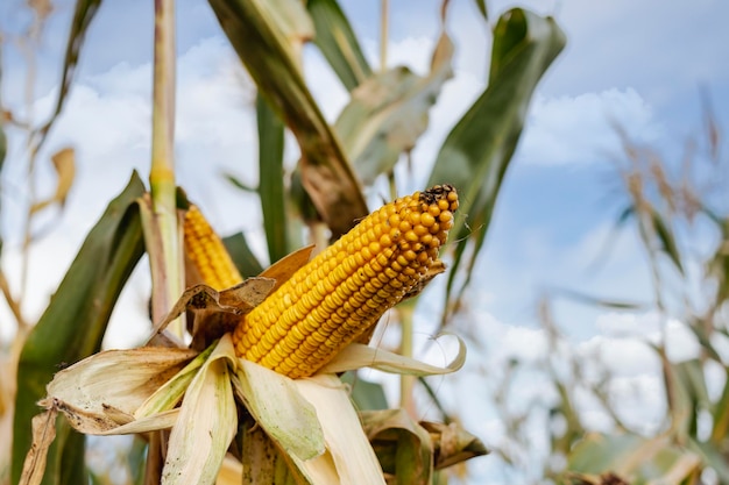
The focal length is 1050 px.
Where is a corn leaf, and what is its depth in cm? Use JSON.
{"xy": [494, 129], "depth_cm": 103.0}
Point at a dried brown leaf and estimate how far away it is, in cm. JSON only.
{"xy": [217, 305], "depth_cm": 64.2}
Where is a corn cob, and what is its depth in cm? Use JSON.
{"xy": [347, 285], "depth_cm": 61.9}
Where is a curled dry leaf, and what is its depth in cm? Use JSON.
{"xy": [112, 385], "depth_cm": 62.0}
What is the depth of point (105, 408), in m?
0.60
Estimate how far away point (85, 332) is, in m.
0.79
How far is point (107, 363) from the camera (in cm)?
61.9
